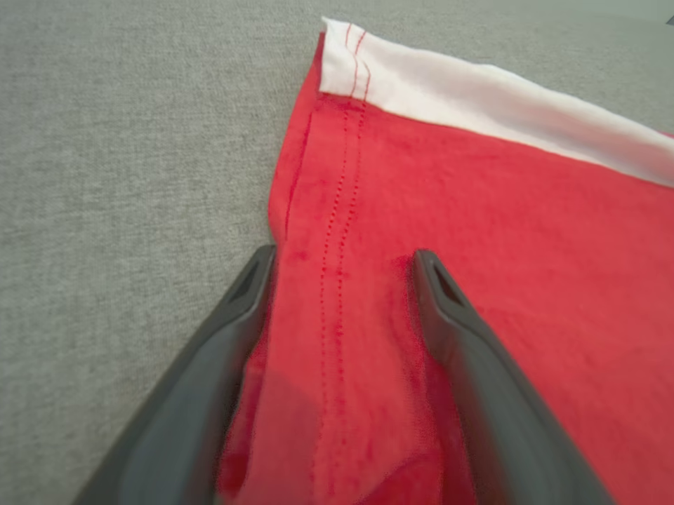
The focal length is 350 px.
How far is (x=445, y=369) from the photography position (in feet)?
0.265

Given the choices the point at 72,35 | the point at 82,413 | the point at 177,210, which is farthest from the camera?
the point at 72,35

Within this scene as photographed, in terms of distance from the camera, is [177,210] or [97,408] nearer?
[97,408]

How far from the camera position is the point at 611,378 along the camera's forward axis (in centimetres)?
9.5

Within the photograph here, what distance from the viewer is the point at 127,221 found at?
0.297ft

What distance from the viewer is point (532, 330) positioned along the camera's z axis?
0.098 metres

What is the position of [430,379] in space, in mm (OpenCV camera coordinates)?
(23, 32, 86)

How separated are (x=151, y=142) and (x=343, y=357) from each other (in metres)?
0.086

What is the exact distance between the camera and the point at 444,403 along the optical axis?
0.275 ft

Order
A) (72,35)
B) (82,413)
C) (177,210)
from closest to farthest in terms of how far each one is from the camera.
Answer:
(82,413) → (177,210) → (72,35)

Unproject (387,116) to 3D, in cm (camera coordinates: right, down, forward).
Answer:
(1.9, -5.0, 12.5)

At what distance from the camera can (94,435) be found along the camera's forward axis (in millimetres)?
70

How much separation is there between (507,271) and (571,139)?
0.232 ft

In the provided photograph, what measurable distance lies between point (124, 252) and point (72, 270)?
0.040ft

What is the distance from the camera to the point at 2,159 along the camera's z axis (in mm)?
91

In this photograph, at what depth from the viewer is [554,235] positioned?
117mm

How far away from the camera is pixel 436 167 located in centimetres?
12.1

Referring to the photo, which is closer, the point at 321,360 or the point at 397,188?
the point at 321,360

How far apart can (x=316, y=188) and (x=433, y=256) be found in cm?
4.0

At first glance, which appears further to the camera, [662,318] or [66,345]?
[662,318]

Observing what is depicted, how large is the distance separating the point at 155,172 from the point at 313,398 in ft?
0.254

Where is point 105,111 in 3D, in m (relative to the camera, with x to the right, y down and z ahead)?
(-0.074, -0.045, 0.106)

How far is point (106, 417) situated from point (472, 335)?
79 mm
